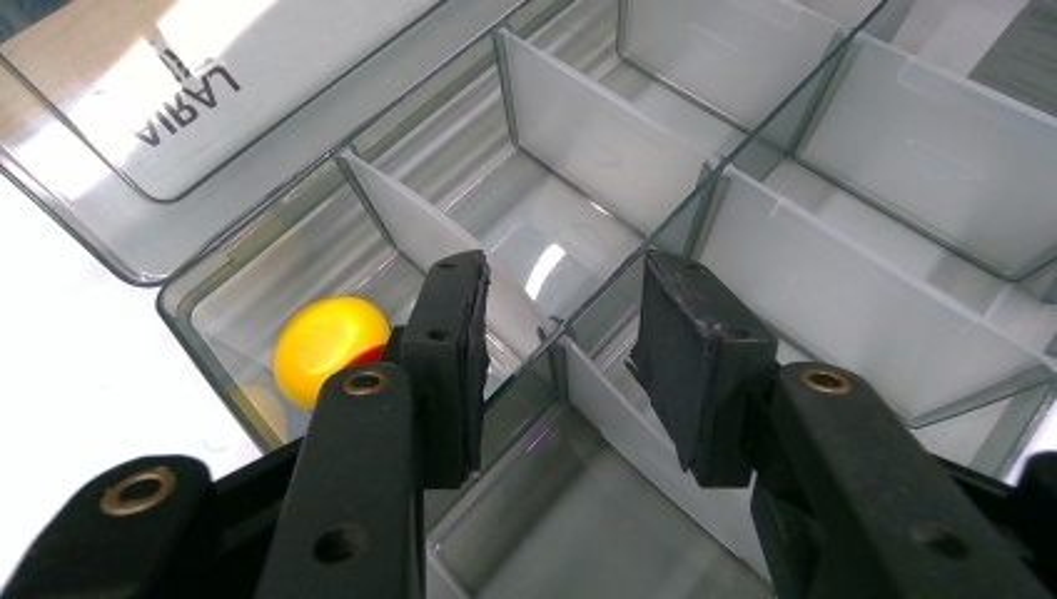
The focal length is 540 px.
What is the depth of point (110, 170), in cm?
18.1
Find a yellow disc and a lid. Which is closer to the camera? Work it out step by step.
Yellow disc: pixel (335, 333), depth: about 12.6 cm
Lid: pixel (165, 143), depth: about 18.4 cm
Depths: 12.6 < 18.4
Closer: yellow disc
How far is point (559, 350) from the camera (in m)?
0.097
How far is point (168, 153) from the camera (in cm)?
18.2
